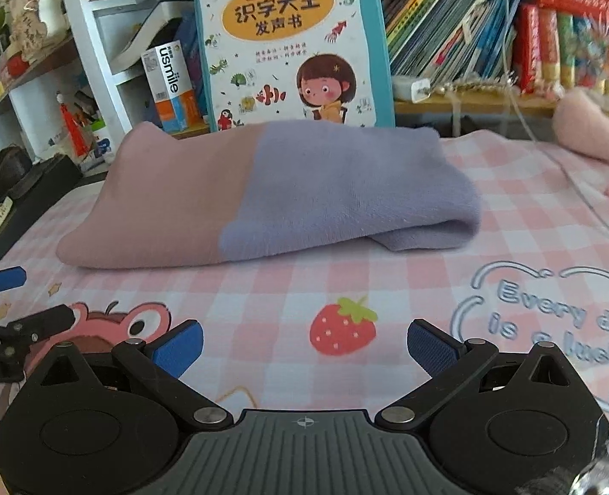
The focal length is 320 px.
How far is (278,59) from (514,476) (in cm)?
41.8

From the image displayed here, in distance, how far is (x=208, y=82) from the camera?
1.236 feet

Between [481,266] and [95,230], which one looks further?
[95,230]

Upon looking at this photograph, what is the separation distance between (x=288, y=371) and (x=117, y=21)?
61.9cm

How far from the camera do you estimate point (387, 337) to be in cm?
16.6

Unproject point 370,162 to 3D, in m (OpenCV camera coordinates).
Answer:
(0.050, -0.064, 0.233)

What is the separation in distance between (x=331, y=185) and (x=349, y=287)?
0.07 metres

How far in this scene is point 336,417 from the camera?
0.185 ft

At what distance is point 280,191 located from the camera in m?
0.24

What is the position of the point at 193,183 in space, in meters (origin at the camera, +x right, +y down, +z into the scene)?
(-0.112, -0.064, 0.303)

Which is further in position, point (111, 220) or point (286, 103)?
point (286, 103)

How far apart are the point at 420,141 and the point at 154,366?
0.29 metres

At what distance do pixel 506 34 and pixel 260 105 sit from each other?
36.5 cm

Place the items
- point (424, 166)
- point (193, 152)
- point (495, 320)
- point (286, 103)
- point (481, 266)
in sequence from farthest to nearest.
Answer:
point (286, 103), point (193, 152), point (424, 166), point (481, 266), point (495, 320)

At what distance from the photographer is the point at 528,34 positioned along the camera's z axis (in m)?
0.29

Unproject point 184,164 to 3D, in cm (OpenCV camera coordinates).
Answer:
(-13.1, -9.1, 32.5)

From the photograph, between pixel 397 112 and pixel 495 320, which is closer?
pixel 495 320

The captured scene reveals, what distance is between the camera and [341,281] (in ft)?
0.68

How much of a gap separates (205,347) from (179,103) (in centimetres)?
39.4

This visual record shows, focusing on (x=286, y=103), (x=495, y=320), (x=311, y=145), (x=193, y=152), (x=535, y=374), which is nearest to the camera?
(x=535, y=374)

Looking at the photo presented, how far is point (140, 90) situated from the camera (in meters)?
0.45

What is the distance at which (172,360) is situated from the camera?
9.9 centimetres

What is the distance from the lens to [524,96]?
0.32 meters
